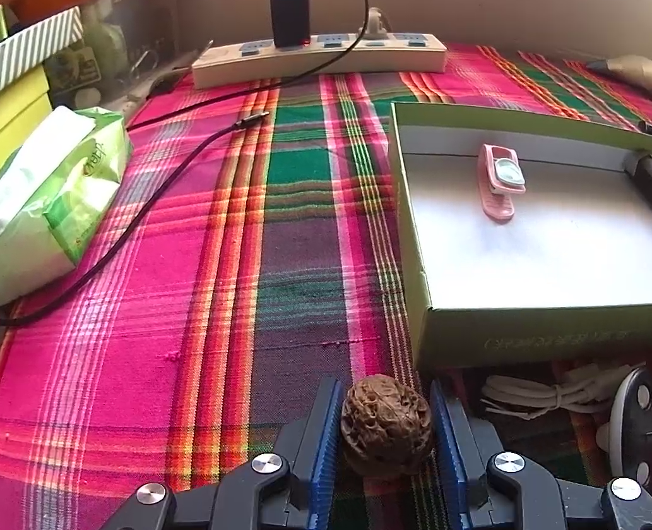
Input: At what distance from the camera does the power strip at (319, 56) appear, in mm? Just the number.
Output: 333
Input: How far is the brown walnut at (387, 432) from where the picture was taken, in mm? Just the number.
Output: 92
Input: What's the camera depth reading for pixel (197, 204), in mm? Just the number.
Output: 206
Input: distance camera pixel (480, 496)
[mm] Just the number.
Output: 64
Input: Judging from the image, how far is pixel (290, 222) from the power strip at (319, 56), in mm? Just the number.
Output: 226
Input: Estimate the true distance between the brown walnut at (387, 432) and pixel (455, 256). [mm] Just the number.
Output: 95
Input: Depth check: which is nearer the camera, pixel (363, 422) or pixel (209, 356)?
Output: pixel (363, 422)
Input: Depth to pixel (290, 222), please. [mm] Just the number.
Output: 191
